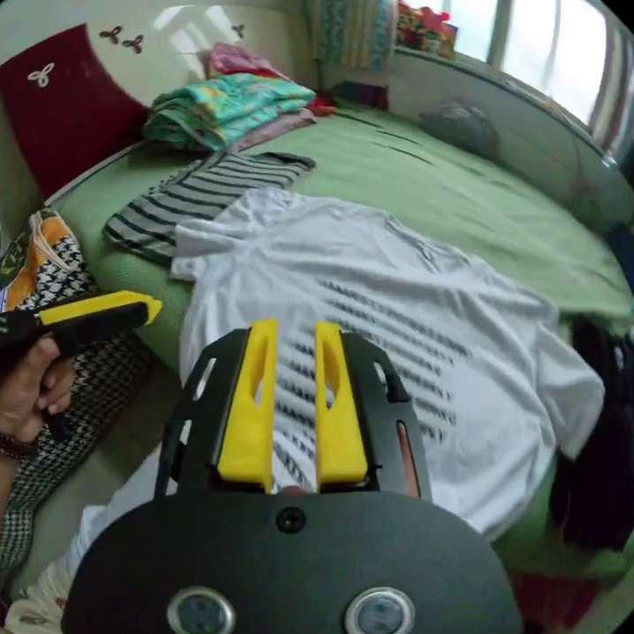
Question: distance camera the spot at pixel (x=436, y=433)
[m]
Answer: 0.25 m

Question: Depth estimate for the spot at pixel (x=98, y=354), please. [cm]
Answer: 49 cm

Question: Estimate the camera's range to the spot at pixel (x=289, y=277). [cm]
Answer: 36 cm

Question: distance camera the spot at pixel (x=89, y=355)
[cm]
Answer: 46 cm

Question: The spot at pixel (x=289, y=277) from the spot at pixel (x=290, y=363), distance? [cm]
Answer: 13 cm

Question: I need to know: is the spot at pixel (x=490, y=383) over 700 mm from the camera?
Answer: No

